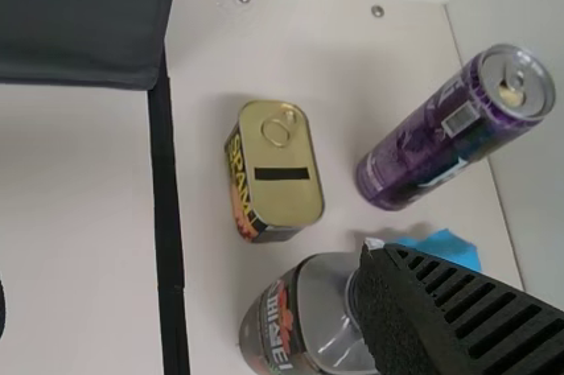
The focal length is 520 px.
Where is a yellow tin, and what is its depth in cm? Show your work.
Location: (276, 189)
Opposite edges: (257, 100), (285, 239)
Apparent size = √((285 - 257)² + (239 - 100)²) = 142 px
True size ≈ 10.6 cm
Depth = focal length · true size / apparent size = 520 · 10.6 / 142 = 38.8 cm
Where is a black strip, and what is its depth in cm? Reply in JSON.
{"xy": [168, 221], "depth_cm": 39.4}
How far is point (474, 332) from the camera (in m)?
0.083
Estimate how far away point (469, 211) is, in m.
0.468
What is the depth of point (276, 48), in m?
0.476
